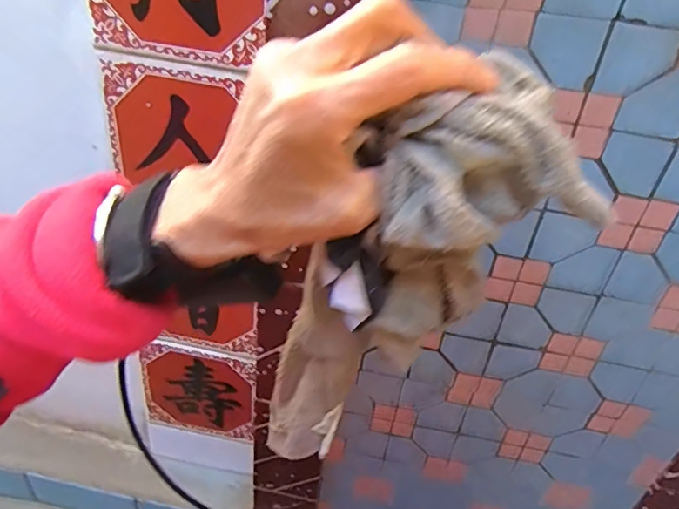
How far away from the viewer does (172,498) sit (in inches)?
25.47

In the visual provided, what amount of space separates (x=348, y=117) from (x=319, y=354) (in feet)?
0.566

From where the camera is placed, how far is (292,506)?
23.03 inches

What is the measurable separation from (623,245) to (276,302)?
0.260 metres

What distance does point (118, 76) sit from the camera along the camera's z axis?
410 millimetres

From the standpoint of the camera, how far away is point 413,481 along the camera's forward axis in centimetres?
54.1

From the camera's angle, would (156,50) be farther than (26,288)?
Yes

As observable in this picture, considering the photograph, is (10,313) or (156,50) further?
(156,50)

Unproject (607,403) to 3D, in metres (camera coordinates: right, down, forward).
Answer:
(0.224, 0.124, 0.437)

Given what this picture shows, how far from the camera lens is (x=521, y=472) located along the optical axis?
505 mm

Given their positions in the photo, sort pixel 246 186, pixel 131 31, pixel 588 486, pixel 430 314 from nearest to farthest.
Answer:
pixel 246 186
pixel 430 314
pixel 131 31
pixel 588 486

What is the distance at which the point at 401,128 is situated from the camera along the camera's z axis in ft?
0.686

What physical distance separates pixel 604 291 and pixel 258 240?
0.893ft

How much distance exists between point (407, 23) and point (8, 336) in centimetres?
22.3

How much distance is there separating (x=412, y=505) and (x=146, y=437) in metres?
0.344

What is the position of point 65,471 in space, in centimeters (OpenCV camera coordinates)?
(-34.3, 27.1, 65.4)

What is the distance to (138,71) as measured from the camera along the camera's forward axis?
405 mm

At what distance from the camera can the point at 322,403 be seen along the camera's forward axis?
0.336 meters

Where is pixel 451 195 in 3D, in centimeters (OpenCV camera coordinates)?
(4.3, -2.2, 19.9)

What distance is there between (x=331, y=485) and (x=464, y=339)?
0.823ft

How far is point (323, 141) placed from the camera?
194 mm

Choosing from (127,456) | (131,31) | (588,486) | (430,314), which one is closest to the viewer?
(430,314)

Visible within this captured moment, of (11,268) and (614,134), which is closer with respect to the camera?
(11,268)
